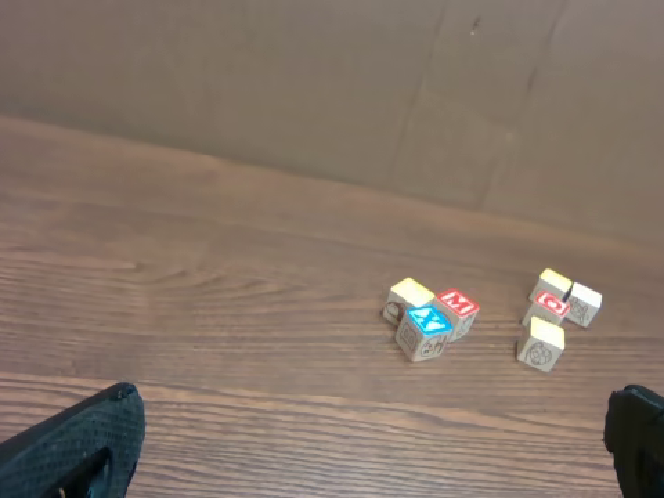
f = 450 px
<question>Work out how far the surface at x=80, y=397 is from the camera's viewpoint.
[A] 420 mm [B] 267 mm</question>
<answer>B</answer>
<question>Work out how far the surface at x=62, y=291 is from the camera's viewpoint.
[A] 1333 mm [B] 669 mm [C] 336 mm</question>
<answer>C</answer>
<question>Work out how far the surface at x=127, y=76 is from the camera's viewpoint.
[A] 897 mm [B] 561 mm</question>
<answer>B</answer>
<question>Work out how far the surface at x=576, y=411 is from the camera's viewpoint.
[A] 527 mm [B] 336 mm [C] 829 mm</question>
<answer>B</answer>
